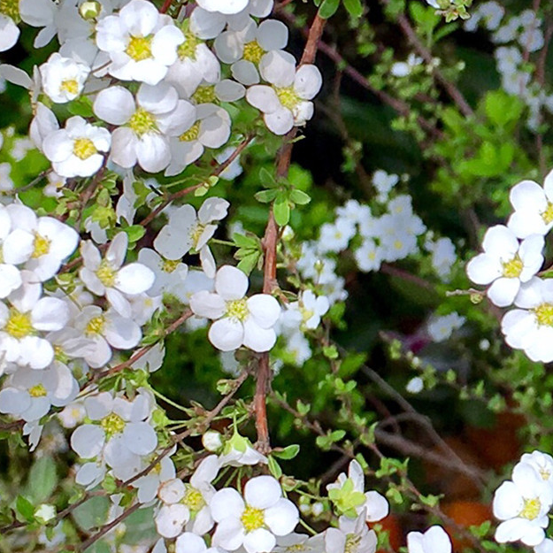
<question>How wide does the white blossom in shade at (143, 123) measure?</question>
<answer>Approximately 0.9 cm</answer>
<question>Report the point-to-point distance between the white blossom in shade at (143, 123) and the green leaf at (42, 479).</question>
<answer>Approximately 7.3 cm</answer>
